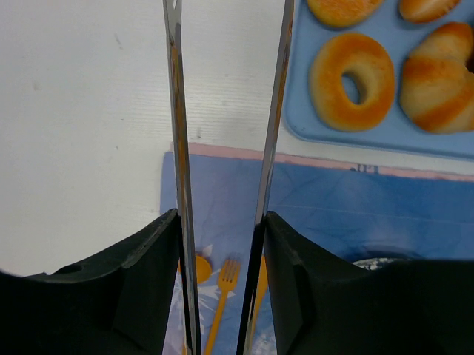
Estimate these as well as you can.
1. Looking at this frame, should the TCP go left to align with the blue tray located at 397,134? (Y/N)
N.
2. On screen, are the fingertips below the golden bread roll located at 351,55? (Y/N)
Y.
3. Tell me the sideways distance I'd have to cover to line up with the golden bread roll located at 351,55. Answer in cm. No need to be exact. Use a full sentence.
Centering the tool tip on the golden bread roll located at 351,55 calls for a sideways translation of 12 centimetres right.
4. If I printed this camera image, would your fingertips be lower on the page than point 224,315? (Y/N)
N.
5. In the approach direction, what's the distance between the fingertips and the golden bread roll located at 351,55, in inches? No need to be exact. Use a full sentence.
In the pointing direction, the distance still to close between the jaws and the golden bread roll located at 351,55 is 7 inches.
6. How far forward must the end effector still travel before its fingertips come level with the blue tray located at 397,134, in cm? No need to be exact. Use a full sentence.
To be level with the blue tray located at 397,134, the gripper must still advance 16 centimetres.
